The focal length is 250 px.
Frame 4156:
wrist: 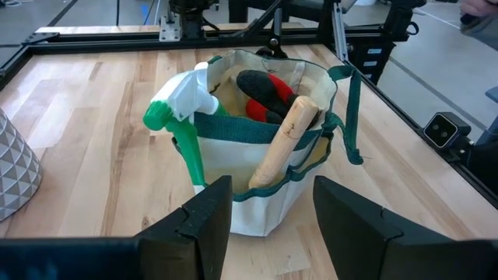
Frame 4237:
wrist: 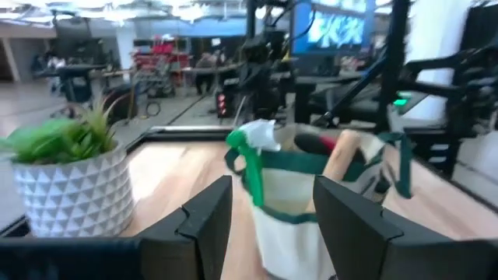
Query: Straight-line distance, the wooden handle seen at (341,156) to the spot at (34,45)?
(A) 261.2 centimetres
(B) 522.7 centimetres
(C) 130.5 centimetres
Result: (B) 522.7 centimetres
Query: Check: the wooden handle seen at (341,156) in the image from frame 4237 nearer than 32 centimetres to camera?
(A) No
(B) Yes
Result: (B) Yes
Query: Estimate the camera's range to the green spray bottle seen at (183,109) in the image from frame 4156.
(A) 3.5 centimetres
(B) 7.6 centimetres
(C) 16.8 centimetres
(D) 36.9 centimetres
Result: (C) 16.8 centimetres
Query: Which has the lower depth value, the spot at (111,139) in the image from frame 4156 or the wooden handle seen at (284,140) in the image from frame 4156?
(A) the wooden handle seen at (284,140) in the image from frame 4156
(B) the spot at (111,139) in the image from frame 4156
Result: (A) the wooden handle seen at (284,140) in the image from frame 4156
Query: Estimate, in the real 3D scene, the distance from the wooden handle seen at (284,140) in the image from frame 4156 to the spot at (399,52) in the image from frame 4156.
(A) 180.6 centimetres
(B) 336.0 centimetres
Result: (B) 336.0 centimetres
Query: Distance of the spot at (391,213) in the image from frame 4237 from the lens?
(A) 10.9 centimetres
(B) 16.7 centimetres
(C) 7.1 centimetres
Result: (C) 7.1 centimetres
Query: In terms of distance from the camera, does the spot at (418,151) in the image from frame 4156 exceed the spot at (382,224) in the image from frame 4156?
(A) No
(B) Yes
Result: (B) Yes
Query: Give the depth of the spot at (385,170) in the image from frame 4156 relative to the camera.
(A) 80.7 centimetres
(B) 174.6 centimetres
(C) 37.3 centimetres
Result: (C) 37.3 centimetres
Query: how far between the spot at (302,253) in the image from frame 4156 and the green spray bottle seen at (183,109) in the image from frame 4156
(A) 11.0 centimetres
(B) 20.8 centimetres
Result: (B) 20.8 centimetres
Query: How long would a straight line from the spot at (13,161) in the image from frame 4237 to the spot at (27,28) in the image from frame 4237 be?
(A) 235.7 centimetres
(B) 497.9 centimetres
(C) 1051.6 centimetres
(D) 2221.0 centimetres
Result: (B) 497.9 centimetres
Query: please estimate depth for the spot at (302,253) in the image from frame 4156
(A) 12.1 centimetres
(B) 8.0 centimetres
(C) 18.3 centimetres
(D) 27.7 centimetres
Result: (D) 27.7 centimetres
